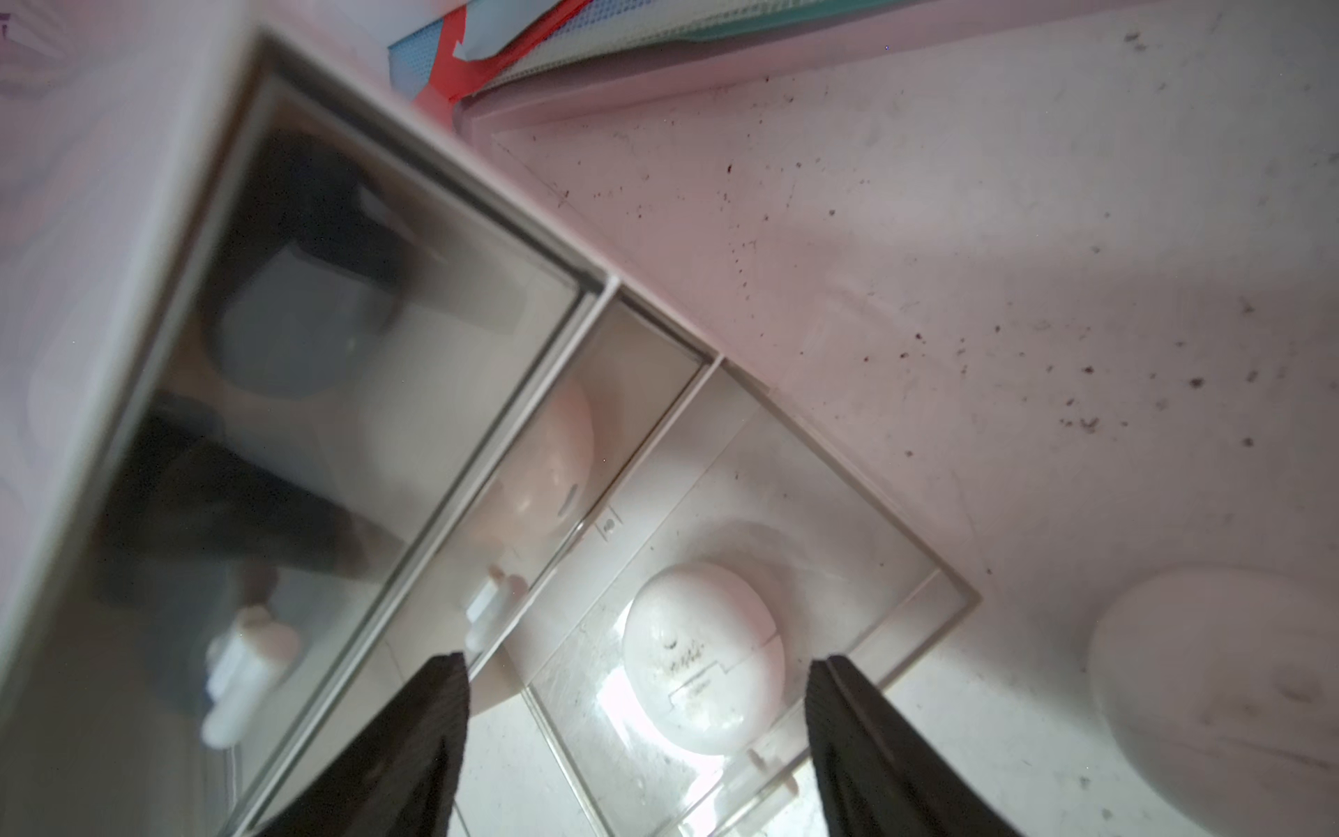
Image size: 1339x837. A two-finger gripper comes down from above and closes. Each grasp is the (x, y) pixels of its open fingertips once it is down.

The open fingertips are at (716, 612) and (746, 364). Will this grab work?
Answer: No

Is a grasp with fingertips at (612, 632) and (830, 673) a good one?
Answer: Yes

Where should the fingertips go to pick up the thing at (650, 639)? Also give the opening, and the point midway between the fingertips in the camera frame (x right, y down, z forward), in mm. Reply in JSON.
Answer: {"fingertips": [[646, 544], [782, 769]], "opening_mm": 75, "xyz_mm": [20, 70, 154]}

